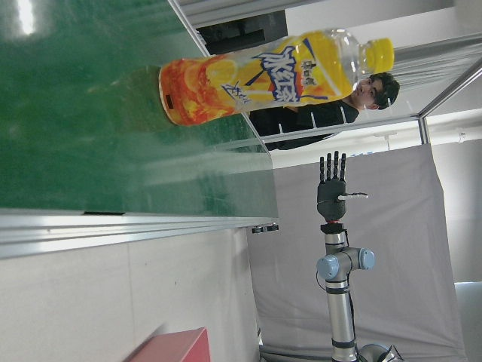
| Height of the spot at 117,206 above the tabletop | 0 mm |
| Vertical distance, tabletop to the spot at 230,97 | 66 mm |
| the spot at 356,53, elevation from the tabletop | 184 mm |
